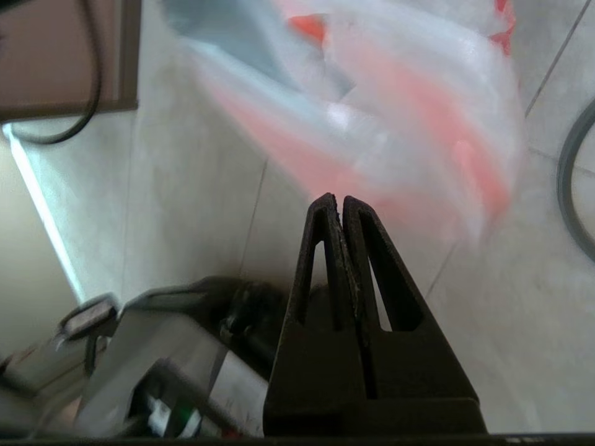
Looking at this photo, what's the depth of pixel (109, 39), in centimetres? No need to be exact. 67 centimetres
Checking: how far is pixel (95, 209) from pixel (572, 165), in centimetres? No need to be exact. 92 centimetres
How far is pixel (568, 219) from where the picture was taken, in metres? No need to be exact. 0.44 metres
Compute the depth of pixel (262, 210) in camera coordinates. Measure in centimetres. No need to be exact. 67 centimetres
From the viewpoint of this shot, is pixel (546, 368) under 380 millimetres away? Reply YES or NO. NO
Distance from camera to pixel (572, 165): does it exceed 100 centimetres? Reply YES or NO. NO
